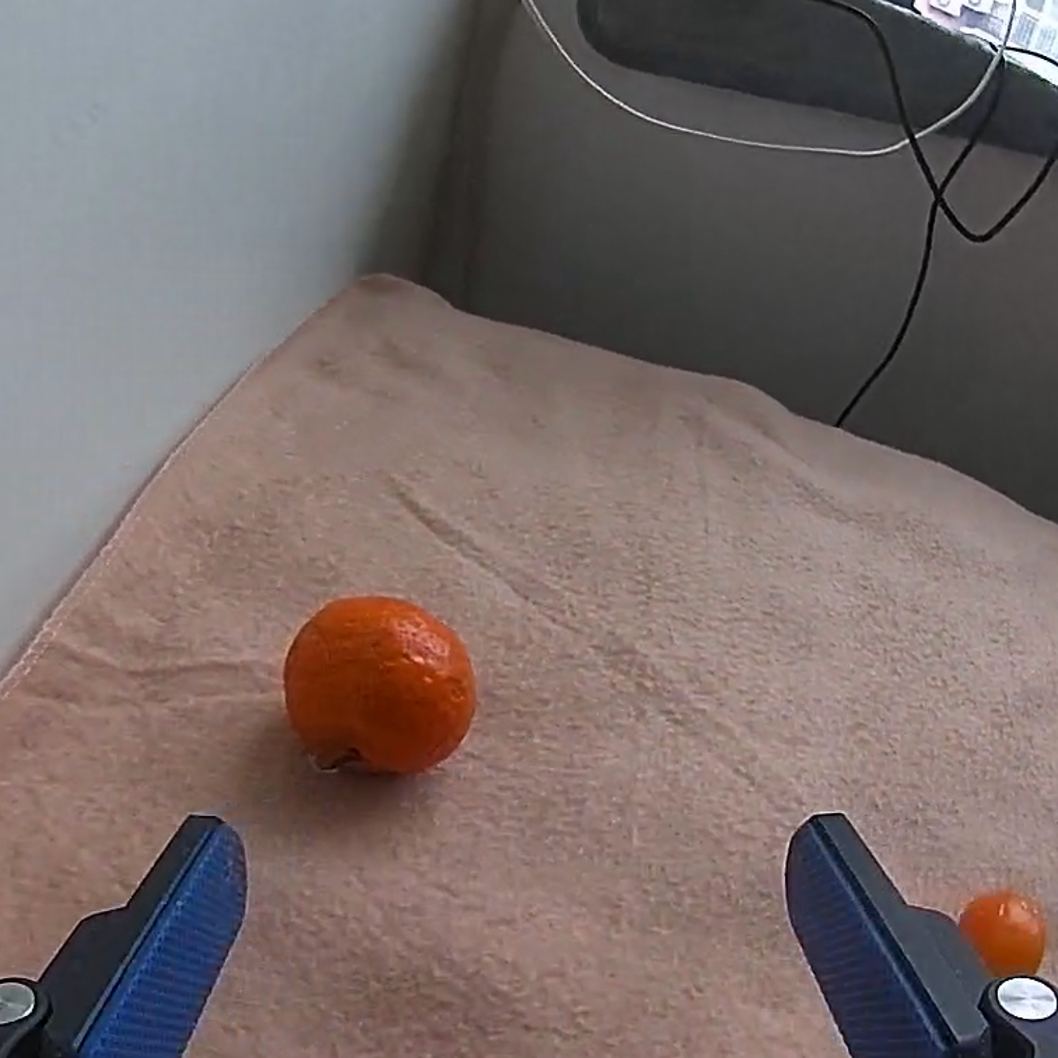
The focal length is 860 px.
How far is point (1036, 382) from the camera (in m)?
0.44
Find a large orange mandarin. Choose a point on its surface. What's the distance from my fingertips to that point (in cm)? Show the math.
Where the fingertips would meet: pixel (516, 822), depth ≈ 13.1 cm
Large orange mandarin: pixel (382, 693), depth ≈ 16.7 cm
Ahead = object depth − fingertip depth = 16.7 − 13.1 = 3.6 cm
Right of the fingertips ≈ -2.6 cm
Down from the fingertips ≈ -1.6 cm
Total distance = √(ahead² + right² + down²) = √(3.6² + (-2.6)² + (-1.6)²) = 4.7 cm
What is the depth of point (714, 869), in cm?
18.3
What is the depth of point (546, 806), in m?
0.19
